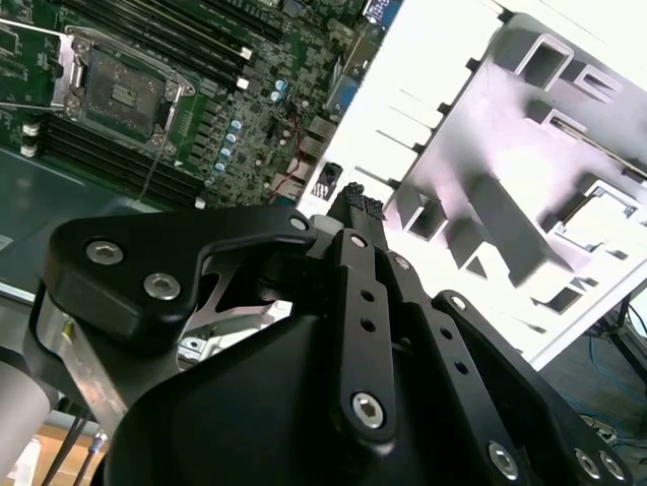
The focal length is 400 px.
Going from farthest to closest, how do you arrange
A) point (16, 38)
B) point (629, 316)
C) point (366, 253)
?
point (629, 316) → point (16, 38) → point (366, 253)

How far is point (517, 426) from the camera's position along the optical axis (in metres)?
0.090

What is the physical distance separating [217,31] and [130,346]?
0.290m

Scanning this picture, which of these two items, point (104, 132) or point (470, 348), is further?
point (104, 132)

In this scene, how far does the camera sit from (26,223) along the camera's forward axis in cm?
29.6

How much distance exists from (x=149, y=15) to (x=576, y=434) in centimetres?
34.6

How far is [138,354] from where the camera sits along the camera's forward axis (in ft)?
0.236

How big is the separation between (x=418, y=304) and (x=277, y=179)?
0.805ft

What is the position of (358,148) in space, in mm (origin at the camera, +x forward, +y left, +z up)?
(190, -16, 44)

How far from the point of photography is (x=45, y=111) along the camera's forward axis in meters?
0.333

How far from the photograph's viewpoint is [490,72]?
321 millimetres

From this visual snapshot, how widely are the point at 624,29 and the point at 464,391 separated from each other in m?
0.357

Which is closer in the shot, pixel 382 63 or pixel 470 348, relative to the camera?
pixel 470 348

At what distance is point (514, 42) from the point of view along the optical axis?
299 mm

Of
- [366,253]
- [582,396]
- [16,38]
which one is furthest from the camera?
[582,396]

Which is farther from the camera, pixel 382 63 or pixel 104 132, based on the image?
pixel 104 132

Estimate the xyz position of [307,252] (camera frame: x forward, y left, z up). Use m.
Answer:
(0.113, 0.005, -0.003)

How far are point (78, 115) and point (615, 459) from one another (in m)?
0.392

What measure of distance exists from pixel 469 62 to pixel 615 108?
12.9 centimetres

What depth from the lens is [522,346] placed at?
48.8 centimetres

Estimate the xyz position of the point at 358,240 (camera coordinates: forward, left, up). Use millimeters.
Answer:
(124, -11, 1)

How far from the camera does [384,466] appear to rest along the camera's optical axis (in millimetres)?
63

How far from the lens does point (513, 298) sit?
17.67 inches
